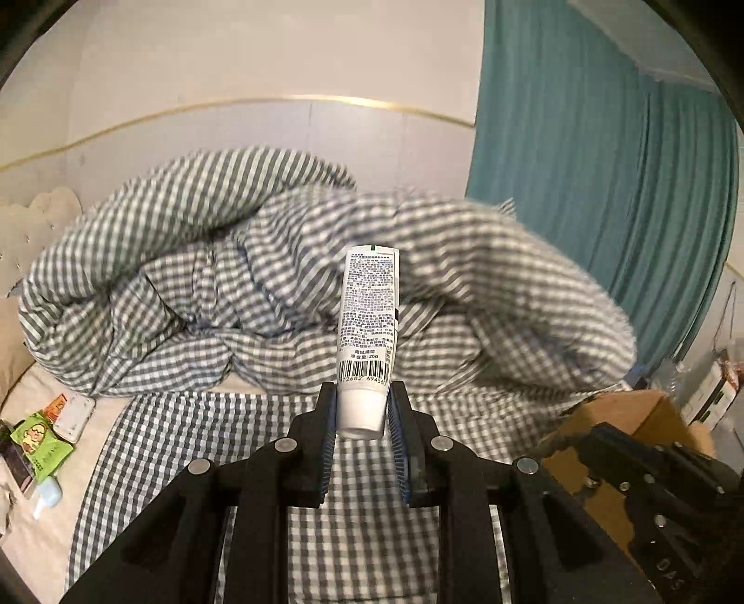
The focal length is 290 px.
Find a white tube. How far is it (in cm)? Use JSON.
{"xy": [368, 339], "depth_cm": 12.9}
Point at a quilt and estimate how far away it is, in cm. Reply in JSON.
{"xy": [288, 288], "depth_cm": 38.3}
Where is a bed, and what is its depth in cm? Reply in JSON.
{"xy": [186, 446], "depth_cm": 34.3}
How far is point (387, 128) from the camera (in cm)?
100.1
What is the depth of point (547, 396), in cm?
46.2
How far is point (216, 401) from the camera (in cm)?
41.9
